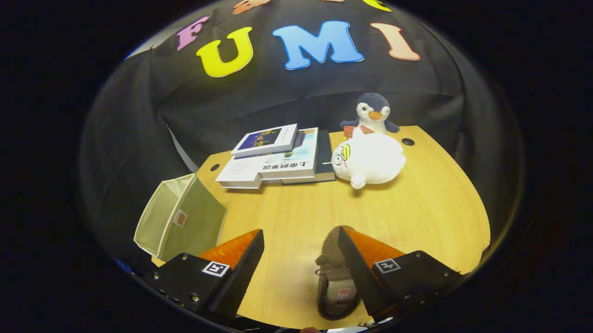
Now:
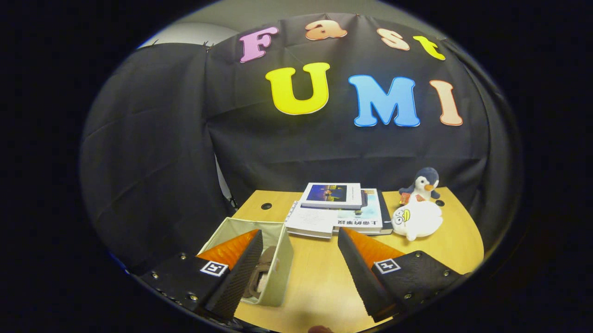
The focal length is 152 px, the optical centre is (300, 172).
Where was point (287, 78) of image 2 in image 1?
[214, 49]
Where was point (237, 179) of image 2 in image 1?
[196, 151]
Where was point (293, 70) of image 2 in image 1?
[218, 41]
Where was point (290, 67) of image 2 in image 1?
[216, 40]
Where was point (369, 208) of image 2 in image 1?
[302, 148]
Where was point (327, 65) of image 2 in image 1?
[249, 28]
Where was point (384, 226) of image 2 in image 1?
[318, 168]
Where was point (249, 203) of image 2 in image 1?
[202, 169]
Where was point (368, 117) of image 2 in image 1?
[299, 60]
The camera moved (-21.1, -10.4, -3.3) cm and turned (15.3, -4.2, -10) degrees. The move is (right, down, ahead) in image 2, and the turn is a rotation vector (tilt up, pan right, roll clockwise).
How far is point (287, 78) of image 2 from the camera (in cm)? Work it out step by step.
In image 1: (214, 49)
Lens distortion: too large to triangulate
Depth ≈ 63.9 cm
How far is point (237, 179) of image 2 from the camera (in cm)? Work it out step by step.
In image 1: (196, 151)
Lens distortion: too large to triangulate
Depth ≈ 99.2 cm
